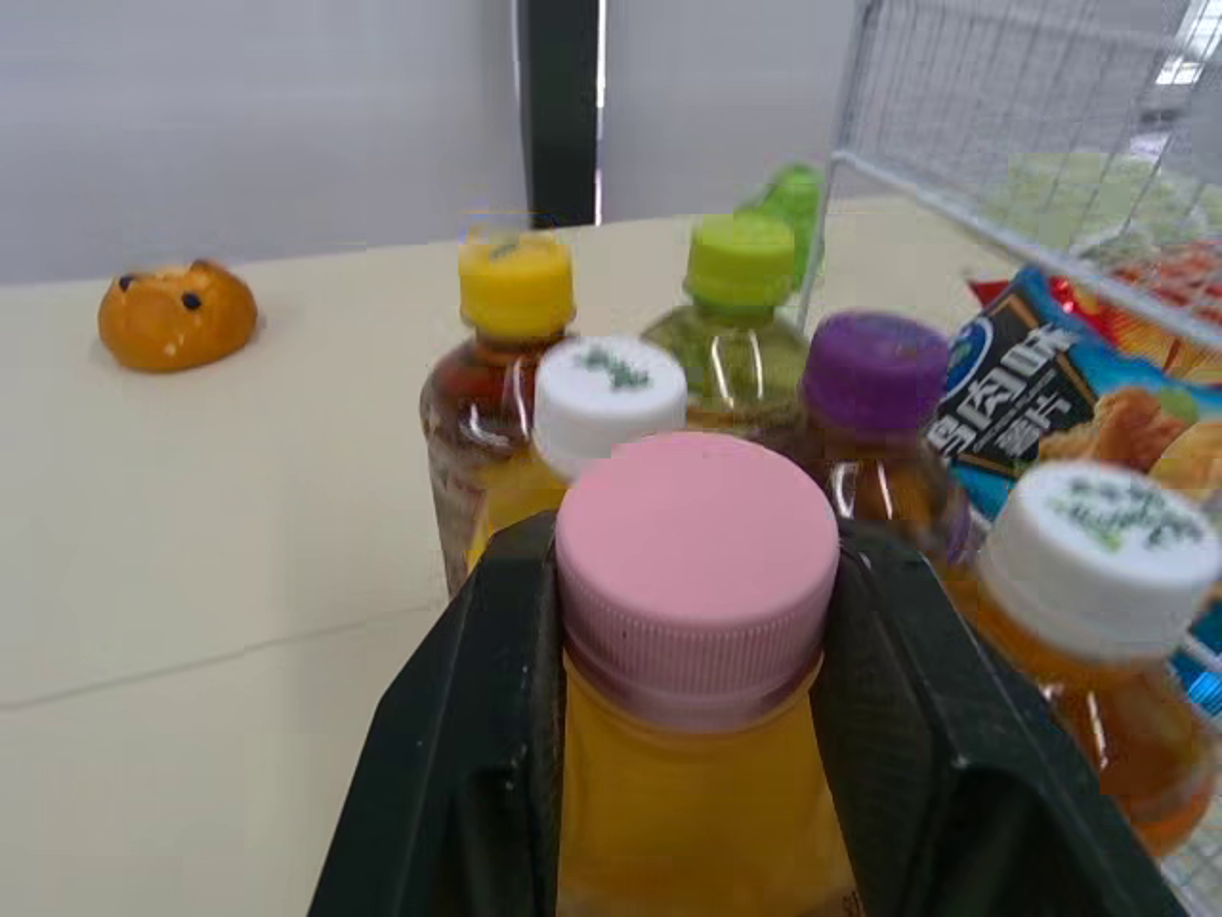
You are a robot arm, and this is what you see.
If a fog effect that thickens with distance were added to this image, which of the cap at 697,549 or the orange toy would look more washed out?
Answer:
The orange toy.
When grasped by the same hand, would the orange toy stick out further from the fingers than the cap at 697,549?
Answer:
Yes.
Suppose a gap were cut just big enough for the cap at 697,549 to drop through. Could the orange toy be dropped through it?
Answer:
No.
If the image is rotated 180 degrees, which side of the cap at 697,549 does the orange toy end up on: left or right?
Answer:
Right.
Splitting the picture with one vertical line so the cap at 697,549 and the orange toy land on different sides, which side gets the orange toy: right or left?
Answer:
Left.
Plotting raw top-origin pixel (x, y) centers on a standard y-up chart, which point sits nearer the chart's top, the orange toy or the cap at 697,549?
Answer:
The cap.
